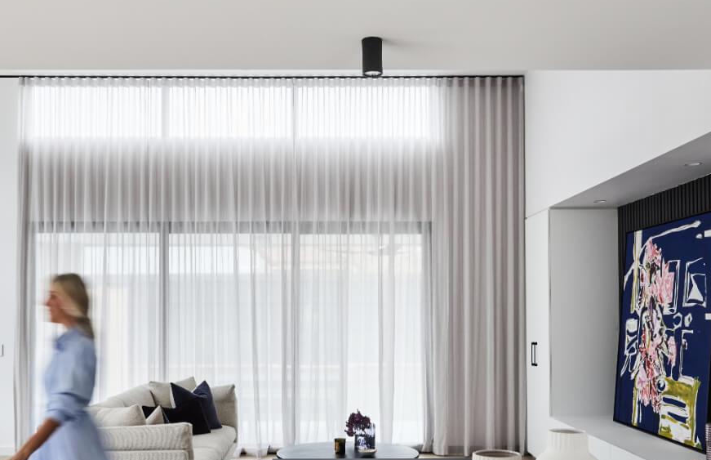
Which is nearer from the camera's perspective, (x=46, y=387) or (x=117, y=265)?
(x=46, y=387)

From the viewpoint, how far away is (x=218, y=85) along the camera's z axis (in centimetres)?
681

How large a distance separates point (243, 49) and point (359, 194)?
11.5 feet

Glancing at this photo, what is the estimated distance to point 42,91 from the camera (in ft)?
22.1

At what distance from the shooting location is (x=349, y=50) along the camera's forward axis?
330 cm

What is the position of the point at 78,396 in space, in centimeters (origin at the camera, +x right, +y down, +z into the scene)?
(-112, 68, 286)

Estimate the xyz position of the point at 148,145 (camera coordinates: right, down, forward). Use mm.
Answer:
(-1907, -767, 6695)

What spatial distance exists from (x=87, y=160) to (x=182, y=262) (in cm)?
128

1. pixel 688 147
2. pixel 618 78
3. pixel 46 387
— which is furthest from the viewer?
pixel 618 78

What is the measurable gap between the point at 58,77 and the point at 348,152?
2.77 m

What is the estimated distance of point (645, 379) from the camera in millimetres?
4999

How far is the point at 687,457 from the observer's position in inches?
162

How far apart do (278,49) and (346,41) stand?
1.05 feet

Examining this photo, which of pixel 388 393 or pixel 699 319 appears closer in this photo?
pixel 699 319

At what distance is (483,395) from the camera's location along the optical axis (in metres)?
6.57

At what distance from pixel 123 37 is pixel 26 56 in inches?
22.0

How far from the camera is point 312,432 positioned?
6513mm

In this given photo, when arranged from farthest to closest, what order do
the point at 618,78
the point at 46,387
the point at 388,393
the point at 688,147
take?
the point at 388,393
the point at 618,78
the point at 688,147
the point at 46,387

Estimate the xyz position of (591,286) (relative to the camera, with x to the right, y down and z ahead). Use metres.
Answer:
(1.88, 0.46, 5.80)

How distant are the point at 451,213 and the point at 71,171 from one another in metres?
3.52

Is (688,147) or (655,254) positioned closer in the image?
(688,147)

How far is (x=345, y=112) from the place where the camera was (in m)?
6.83

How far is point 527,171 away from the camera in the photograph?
6.68 m
